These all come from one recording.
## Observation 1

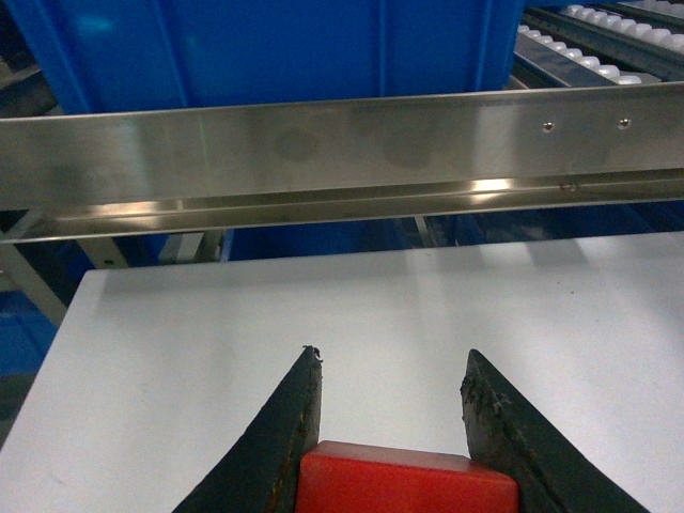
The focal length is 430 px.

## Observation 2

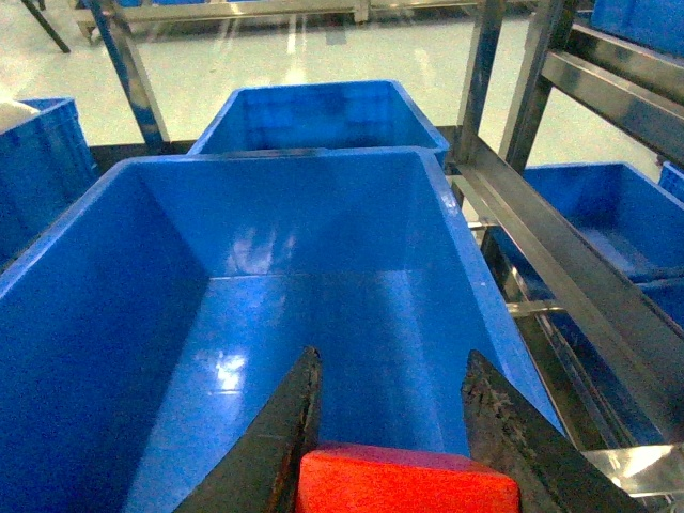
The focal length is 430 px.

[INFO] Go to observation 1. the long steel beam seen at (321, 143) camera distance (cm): 30.6
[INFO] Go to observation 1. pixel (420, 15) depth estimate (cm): 26.4
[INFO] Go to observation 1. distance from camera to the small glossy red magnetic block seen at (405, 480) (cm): 6.7
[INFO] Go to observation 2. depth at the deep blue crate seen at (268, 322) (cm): 51.0
